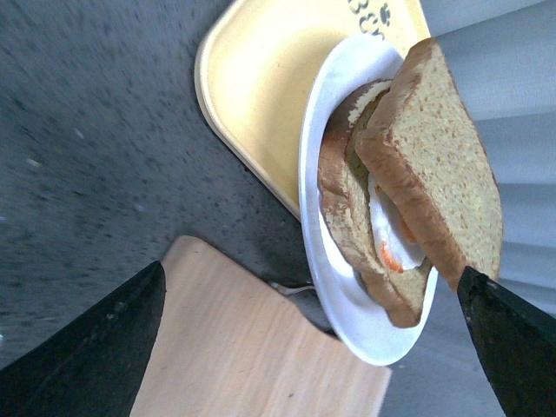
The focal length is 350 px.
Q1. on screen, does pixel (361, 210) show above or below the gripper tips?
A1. above

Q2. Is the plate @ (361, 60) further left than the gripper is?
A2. nope

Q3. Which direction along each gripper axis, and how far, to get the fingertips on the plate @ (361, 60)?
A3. right 3.7 cm, up 4.4 cm, forward 13.2 cm

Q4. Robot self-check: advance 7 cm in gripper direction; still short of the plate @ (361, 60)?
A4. yep

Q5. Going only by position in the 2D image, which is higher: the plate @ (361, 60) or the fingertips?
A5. the plate @ (361, 60)

